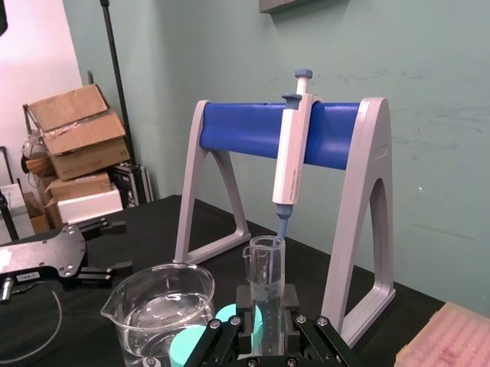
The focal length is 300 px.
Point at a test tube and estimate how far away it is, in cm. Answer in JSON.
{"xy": [266, 271], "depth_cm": 15.0}
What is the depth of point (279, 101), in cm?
89.3
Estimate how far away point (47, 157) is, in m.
1.919
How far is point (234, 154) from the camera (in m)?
1.114
